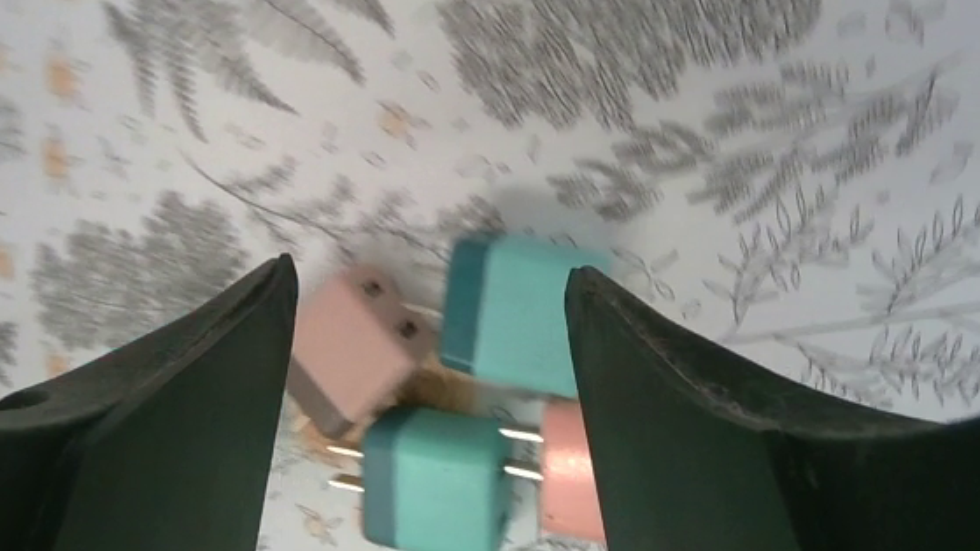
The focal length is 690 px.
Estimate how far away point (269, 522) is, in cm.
27.5
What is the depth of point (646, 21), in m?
0.202
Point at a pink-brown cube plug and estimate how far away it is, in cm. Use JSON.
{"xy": [362, 343], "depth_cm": 21.9}
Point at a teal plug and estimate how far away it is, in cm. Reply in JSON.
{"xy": [502, 307], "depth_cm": 19.8}
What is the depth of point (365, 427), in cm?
24.9
